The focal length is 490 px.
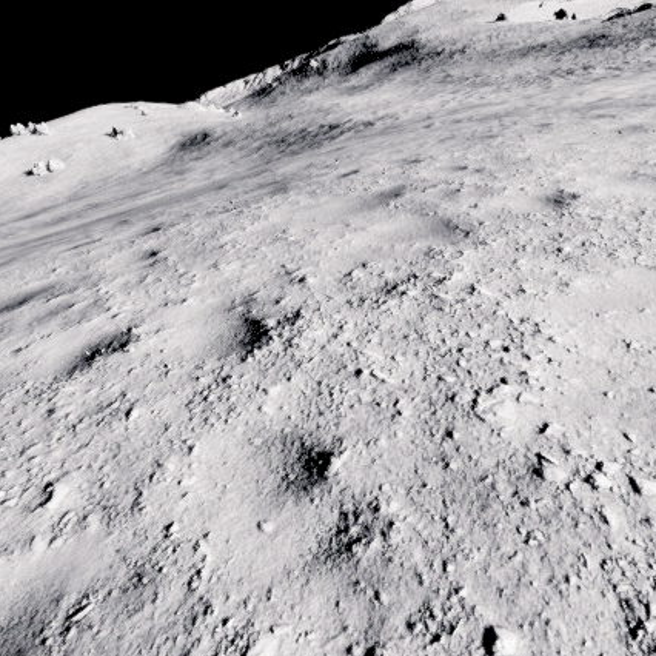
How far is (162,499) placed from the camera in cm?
190

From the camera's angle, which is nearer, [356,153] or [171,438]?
[171,438]

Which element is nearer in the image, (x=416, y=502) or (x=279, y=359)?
(x=416, y=502)

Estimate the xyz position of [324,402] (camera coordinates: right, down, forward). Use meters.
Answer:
(-0.02, 0.36, 2.32)

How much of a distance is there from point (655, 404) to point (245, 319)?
2.35 metres

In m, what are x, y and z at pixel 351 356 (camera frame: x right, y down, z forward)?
(0.12, 0.16, 2.67)

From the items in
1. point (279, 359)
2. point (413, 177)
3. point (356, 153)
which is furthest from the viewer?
point (356, 153)

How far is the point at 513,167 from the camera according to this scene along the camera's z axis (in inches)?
249

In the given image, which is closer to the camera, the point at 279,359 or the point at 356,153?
the point at 279,359

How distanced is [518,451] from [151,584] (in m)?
1.37

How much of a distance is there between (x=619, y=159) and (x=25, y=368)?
6.33 meters

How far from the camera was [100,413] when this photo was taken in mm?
2568

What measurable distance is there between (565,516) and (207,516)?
4.04ft

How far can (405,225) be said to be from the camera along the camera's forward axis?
15.6 feet

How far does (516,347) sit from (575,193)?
3.06m

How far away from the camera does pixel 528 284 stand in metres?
3.15

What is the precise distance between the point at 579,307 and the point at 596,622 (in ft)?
6.22

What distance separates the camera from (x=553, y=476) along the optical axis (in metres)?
1.70

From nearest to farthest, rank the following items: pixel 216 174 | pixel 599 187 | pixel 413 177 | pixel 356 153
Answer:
1. pixel 599 187
2. pixel 413 177
3. pixel 356 153
4. pixel 216 174

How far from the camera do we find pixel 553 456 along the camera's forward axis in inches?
70.2

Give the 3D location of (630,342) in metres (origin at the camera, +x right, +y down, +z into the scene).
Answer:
(1.44, 0.08, 2.39)

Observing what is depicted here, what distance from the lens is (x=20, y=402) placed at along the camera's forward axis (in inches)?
111

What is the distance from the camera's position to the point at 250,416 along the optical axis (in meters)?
2.32
